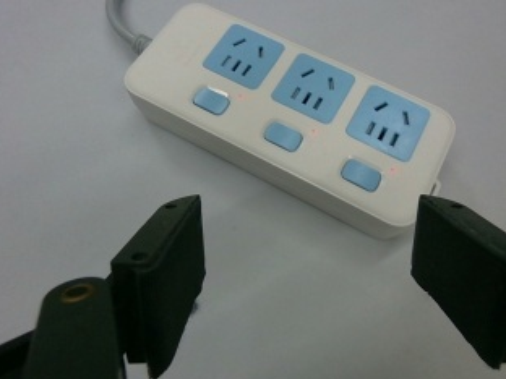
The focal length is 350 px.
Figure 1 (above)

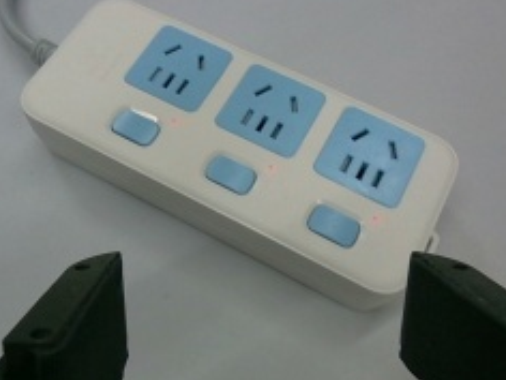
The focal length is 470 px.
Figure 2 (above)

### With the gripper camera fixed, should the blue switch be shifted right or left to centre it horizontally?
left

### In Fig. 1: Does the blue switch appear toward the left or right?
right

